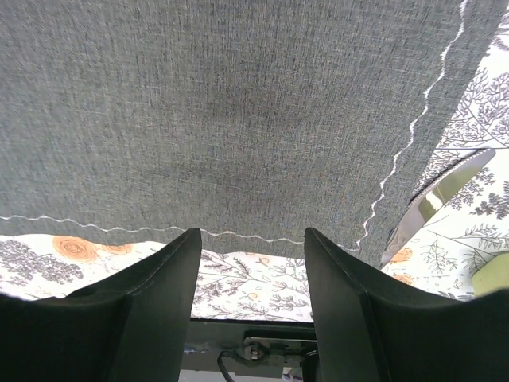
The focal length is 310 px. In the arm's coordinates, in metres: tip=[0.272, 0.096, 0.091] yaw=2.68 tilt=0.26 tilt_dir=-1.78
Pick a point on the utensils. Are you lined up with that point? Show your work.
Utensils: pixel (441, 190)
Where the gripper would land: (260, 154)
Offset right in the image ~ 0.131 m
Offset up in the image ~ -0.025 m
Image right, in the arm's axes = (cos(yaw), sin(yaw)) = (cos(2.68), sin(2.68)) = (-0.895, 0.445)
Image up, in the arm's axes = (-sin(yaw), cos(yaw)) = (-0.445, -0.895)
Move = offset right * image right + offset up * image up = 0.131 * (-0.895, 0.445) + (-0.025) * (-0.445, -0.895) = (-0.106, 0.081) m
New position = tip + move = (0.272, 0.096) + (-0.106, 0.081) = (0.166, 0.177) m
Length of the move = sqrt((-0.106)**2 + 0.081**2) = 0.133 m
Lined up (within 0.02 m)? 0.133 >= 0.02, so no
